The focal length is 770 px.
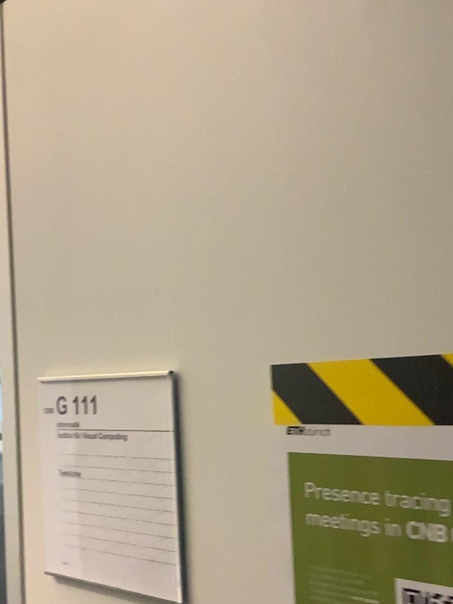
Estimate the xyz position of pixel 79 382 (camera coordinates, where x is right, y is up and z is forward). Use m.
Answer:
(-0.15, -0.08, 0.80)

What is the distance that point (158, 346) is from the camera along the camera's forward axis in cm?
72

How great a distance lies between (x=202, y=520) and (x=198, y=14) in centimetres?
45

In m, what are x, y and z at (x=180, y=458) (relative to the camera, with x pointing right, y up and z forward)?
(-0.04, -0.14, 0.70)

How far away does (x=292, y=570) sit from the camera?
2.00 feet

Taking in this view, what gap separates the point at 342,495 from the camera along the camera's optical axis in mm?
583

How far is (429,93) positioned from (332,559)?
35cm

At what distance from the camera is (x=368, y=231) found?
1.90ft

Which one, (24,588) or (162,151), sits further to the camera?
(24,588)

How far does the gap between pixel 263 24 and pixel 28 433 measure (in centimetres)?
50

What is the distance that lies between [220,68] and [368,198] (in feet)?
0.64

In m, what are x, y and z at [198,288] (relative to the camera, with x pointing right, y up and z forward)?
(-0.02, 0.01, 0.69)

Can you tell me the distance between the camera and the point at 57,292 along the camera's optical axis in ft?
2.74

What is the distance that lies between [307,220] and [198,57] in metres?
0.19

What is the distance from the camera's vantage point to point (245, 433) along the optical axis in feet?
2.13

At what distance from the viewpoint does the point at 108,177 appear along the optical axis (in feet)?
2.57

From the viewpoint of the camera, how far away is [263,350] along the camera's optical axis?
2.10 ft

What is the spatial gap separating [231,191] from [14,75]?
0.38 m

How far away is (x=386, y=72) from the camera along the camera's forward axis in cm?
57
